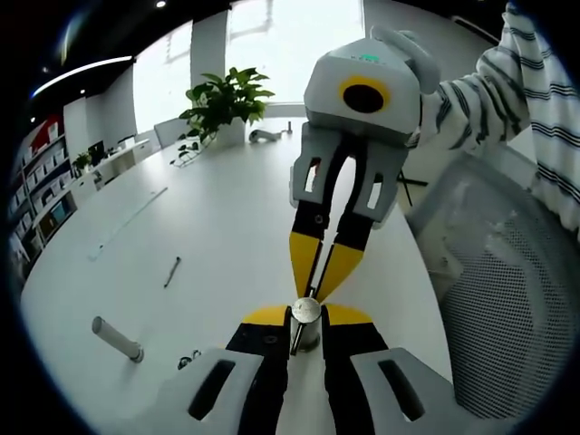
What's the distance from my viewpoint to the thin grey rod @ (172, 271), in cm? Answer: 20.8 cm
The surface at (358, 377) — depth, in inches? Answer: 1.7 in
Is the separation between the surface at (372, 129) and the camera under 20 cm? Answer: Yep
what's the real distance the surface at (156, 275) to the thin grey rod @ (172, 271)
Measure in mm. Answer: 30 mm
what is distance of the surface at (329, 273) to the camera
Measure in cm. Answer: 12.4 cm
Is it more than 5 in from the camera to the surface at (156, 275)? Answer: Yep
